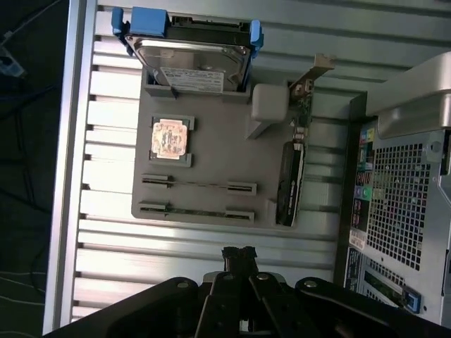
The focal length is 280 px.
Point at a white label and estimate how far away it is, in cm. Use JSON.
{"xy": [192, 80], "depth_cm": 29.9}
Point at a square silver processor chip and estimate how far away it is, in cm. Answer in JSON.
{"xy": [170, 134], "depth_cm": 34.9}
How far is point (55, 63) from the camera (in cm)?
120.9
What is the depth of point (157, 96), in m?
0.358
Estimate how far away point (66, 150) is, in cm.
37.0
